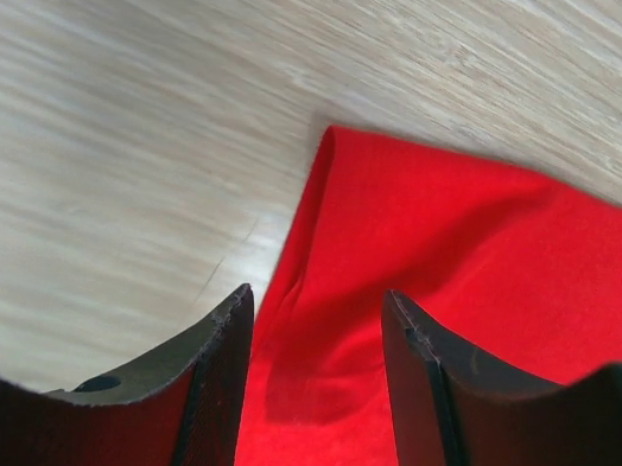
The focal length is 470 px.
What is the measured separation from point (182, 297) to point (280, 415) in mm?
85

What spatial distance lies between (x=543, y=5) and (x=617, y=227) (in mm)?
111

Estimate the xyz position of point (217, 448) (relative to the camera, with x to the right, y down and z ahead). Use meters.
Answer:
(-0.020, 0.045, 0.098)

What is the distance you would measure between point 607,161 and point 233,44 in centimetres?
17.5

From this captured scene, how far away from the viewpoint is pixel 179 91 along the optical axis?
0.180 metres

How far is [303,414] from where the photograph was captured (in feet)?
0.802

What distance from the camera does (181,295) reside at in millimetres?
212

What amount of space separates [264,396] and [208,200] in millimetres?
106

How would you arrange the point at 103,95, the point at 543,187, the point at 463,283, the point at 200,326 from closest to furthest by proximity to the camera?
the point at 200,326 → the point at 103,95 → the point at 543,187 → the point at 463,283

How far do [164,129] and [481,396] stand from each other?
0.526 ft

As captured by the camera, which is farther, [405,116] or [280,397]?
[280,397]

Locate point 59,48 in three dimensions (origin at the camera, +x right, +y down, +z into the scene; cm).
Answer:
(-9.0, -6.6, 17.0)

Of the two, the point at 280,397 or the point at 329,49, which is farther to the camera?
the point at 280,397

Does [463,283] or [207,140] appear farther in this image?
[463,283]

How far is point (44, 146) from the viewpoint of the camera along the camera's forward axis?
18.2 cm

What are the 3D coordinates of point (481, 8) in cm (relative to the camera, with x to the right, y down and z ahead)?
(6.7, -8.8, 18.0)

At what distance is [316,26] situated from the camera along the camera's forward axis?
17.6 centimetres

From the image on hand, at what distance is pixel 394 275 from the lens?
217 millimetres

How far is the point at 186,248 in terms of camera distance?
8.03 inches

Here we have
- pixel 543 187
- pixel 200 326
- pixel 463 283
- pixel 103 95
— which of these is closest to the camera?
pixel 200 326

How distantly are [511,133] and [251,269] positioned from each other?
0.426 ft

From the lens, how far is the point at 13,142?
0.590 ft

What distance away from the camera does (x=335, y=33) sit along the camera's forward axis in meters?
0.178
